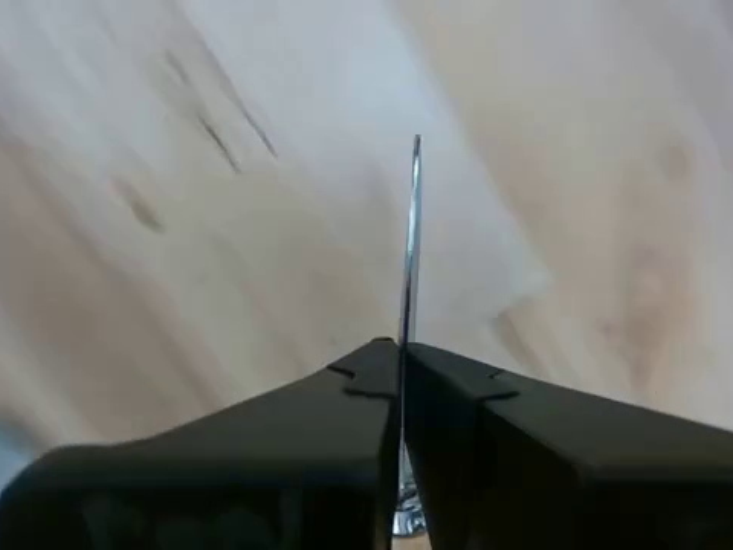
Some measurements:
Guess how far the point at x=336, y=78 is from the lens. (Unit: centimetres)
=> 12.5 cm
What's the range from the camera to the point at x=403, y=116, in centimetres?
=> 12.8 cm
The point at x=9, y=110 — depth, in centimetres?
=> 11.9 cm
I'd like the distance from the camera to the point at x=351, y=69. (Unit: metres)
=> 0.125 m
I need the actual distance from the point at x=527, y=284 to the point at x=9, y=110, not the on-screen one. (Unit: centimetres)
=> 14.1 cm
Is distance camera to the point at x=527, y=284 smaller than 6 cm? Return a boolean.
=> false
